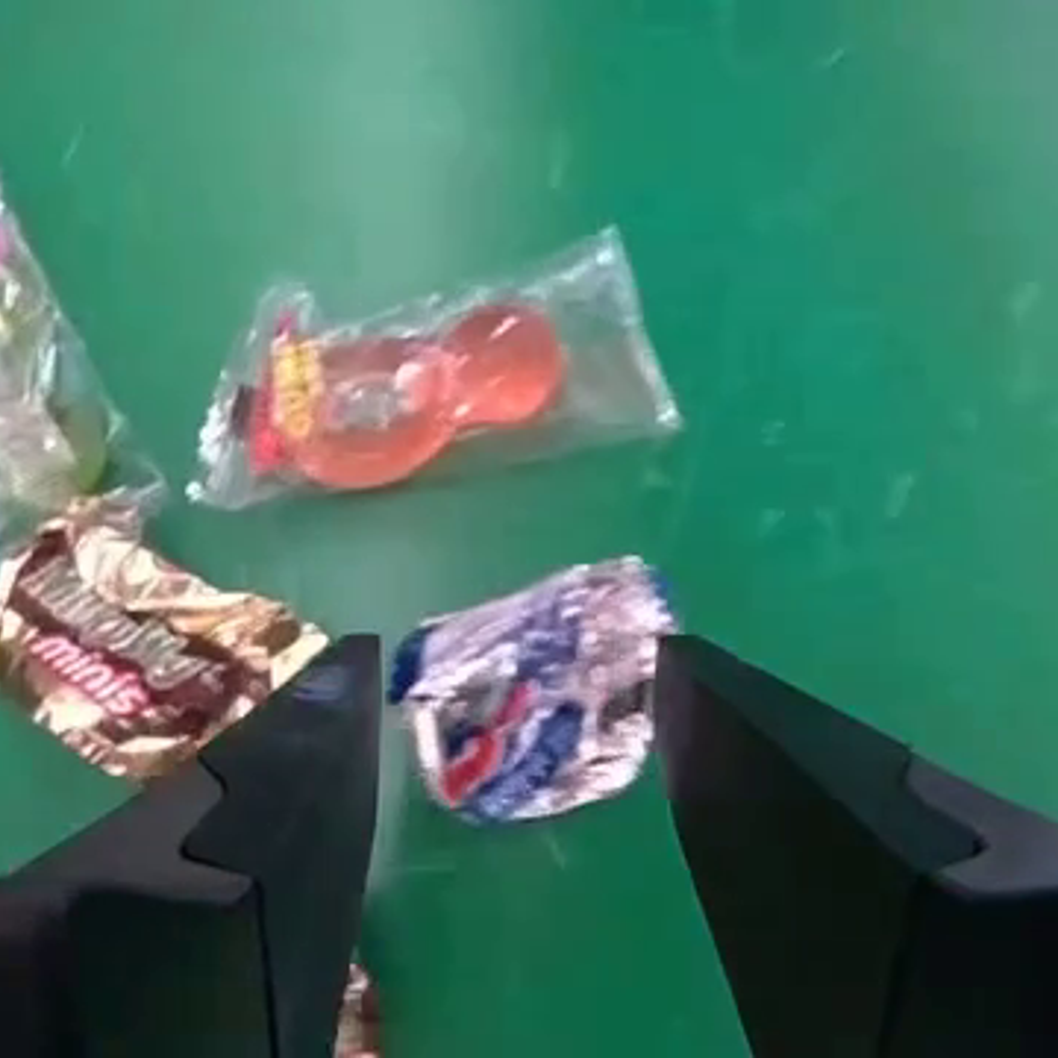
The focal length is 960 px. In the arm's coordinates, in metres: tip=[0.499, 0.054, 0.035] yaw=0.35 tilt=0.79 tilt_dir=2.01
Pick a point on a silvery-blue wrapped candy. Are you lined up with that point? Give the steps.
Silvery-blue wrapped candy: pixel (533, 686)
Going straight down, the gripper lands at: (544, 727)
Gap right in the picture ≈ -0.001 m
Gap up in the picture ≈ 0.005 m
Picture right, in the arm's axes = (cos(yaw), sin(yaw)) = (cos(0.35), sin(0.35)) = (0.939, 0.343)
Picture up, in the arm's axes = (-sin(yaw), cos(yaw)) = (-0.343, 0.939)
Move = gap right × picture right + gap up × picture up = -0.001 × (0.939, 0.343) + 0.005 × (-0.343, 0.939) = (-0.003, 0.004) m
Goal = tip + move = (0.499, 0.054) + (-0.003, 0.004) = (0.496, 0.058) m
Distance to move = √((-0.003)² + 0.004²) = 0.005 m
Lined up (within 0.02 m)? 0.005 < 0.02, so yes
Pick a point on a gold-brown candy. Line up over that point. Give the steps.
Gold-brown candy: pixel (127, 642)
Going straight down, the gripper lands at: (544, 727)
Gap right in the picture ≈ -0.056 m
Gap up in the picture ≈ 0.011 m
Picture right, in the arm's axes = (cos(yaw), sin(yaw)) = (cos(0.35), sin(0.35)) = (0.939, 0.343)
Picture up, in the arm's axes = (-sin(yaw), cos(yaw)) = (-0.343, 0.939)
Move = gap right × picture right + gap up × picture up = -0.056 × (0.939, 0.343) + 0.011 × (-0.343, 0.939) = (-0.056, -0.009) m
Goal = tip + move = (0.499, 0.054) + (-0.056, -0.009) = (0.443, 0.045) m
Distance to move = √((-0.056)² + (-0.009)²) = 0.057 m
Lined up before moving (within 0.02 m)? 0.057 ≥ 0.02, so no
